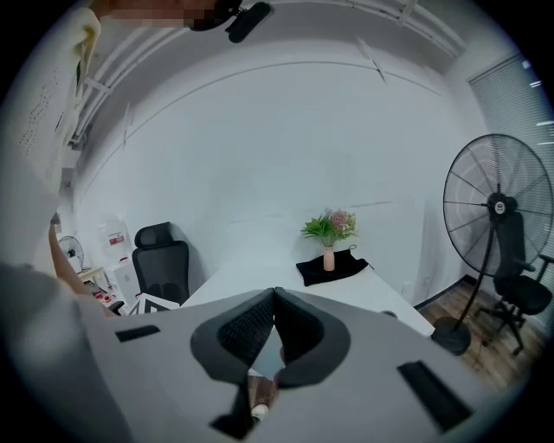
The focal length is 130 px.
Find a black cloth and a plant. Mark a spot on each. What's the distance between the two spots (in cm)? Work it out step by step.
Black cloth: pixel (347, 266), depth ≈ 60.4 cm
Plant: pixel (331, 227), depth ≈ 57.8 cm
Gap in the image plane ≈ 23.2 cm
Depth gap = 60.4 - 57.8 = 2.6 cm
Straight-line distance = sqrt(gap in the image plane^2 + depth gap^2) = sqrt(23.2^2 + 2.6^2) = 23.3 cm
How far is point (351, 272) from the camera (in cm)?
54.3
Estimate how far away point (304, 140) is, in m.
0.65
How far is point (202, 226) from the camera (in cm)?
78.3
